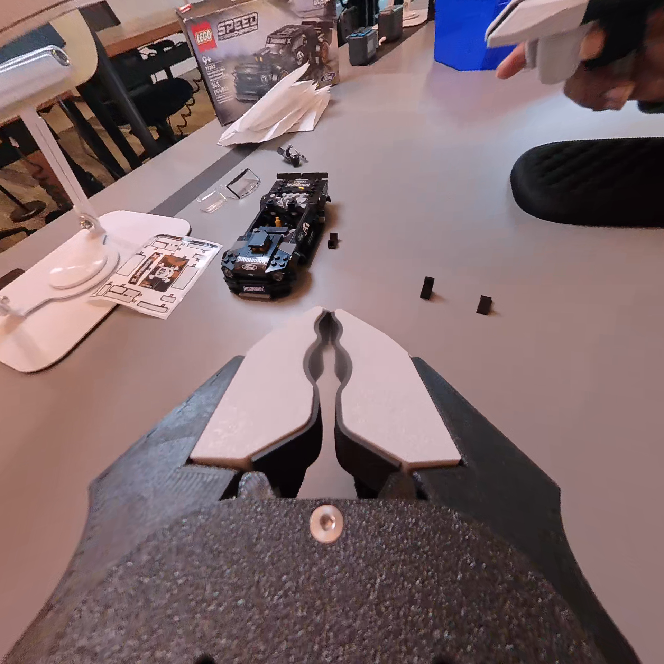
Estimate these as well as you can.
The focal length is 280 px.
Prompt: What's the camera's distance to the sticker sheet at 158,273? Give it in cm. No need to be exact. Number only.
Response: 30

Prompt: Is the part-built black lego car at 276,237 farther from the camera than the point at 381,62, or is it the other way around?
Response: point at 381,62

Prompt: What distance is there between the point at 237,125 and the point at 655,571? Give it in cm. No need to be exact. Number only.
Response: 60

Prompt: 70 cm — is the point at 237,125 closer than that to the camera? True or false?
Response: true

